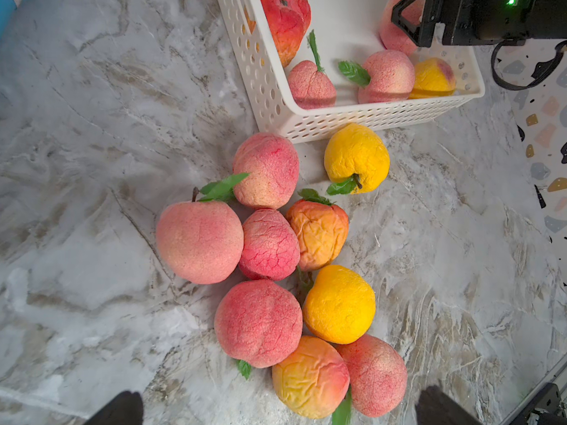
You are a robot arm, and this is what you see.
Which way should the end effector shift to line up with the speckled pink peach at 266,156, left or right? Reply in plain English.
Relative to the gripper, the speckled pink peach at 266,156 is on the left.
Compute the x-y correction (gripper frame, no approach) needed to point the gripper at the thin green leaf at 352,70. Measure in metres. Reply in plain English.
The in-plane displacement from the gripper axis to the thin green leaf at 352,70 amounts to 0.095m right and 0.112m up.
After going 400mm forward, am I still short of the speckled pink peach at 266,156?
Nope
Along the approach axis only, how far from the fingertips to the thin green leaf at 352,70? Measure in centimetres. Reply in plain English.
Along the gripper's pointing direction, the thin green leaf at 352,70 lies ahead of the fingertips by 36.2cm.
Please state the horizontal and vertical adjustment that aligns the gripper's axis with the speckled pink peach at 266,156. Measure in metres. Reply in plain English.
The in-plane displacement from the gripper axis to the speckled pink peach at 266,156 amounts to 0.012m left and 0.042m up.
